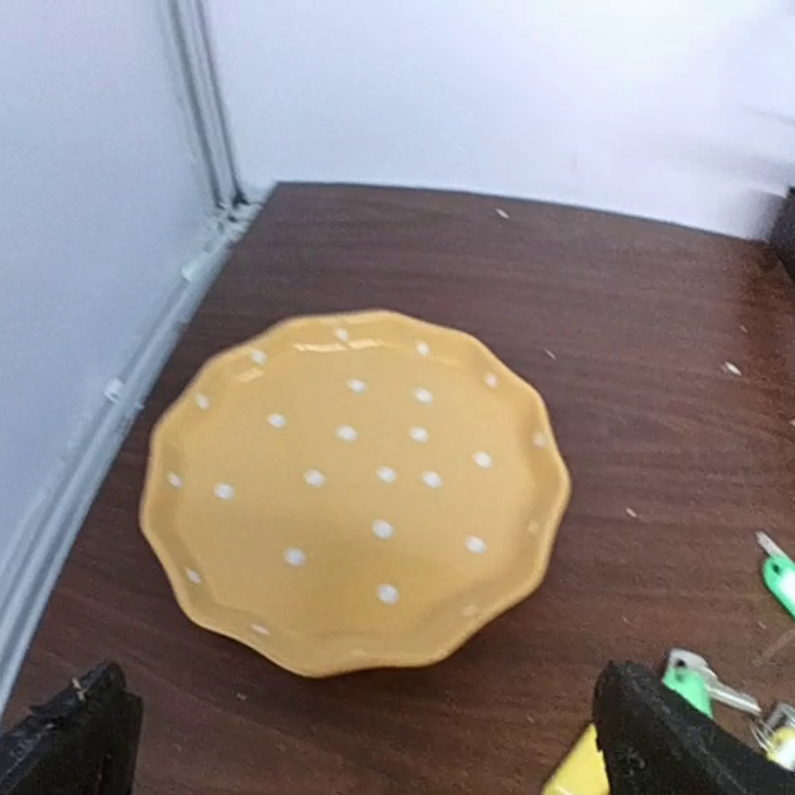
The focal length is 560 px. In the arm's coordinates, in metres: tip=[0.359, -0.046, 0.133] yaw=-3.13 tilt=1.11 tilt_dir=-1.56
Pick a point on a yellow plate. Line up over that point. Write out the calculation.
Yellow plate: pixel (358, 484)
Going straight down, the gripper lands at: (374, 747)
Offset right in the image ~ -0.007 m
Offset up in the image ~ 0.118 m
Image right, in the arm's axes = (cos(yaw), sin(yaw)) = (cos(-3.13), sin(-3.13)) = (-1.000, -0.012)
Image up, in the arm's axes = (-sin(yaw), cos(yaw)) = (0.012, -1.000)
Move = offset right * image right + offset up * image up = -0.007 * (-1.000, -0.012) + 0.118 * (0.012, -1.000) = (0.008, -0.118) m
Goal = tip + move = (0.359, -0.046) + (0.008, -0.118) = (0.367, -0.164) m
Length of the move = sqrt(0.008**2 + (-0.118)**2) = 0.118 m
Lined up before moving (within 0.02 m)? 0.118 >= 0.02, so no
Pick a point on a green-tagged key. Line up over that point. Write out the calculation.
Green-tagged key: pixel (794, 588)
Going straight down, the gripper lands at: (374, 747)
Offset right in the image ~ 0.206 m
Offset up in the image ~ 0.046 m
Image right, in the arm's axes = (cos(yaw), sin(yaw)) = (cos(-3.13), sin(-3.13)) = (-1.000, -0.012)
Image up, in the arm's axes = (-sin(yaw), cos(yaw)) = (0.012, -1.000)
Move = offset right * image right + offset up * image up = 0.206 * (-1.000, -0.012) + 0.046 * (0.012, -1.000) = (-0.205, -0.048) m
Goal = tip + move = (0.359, -0.046) + (-0.205, -0.048) = (0.154, -0.094) m
Length of the move = sqrt((-0.205)**2 + (-0.048)**2) = 0.211 m
Lined up before moving (within 0.02 m)? 0.211 >= 0.02, so no
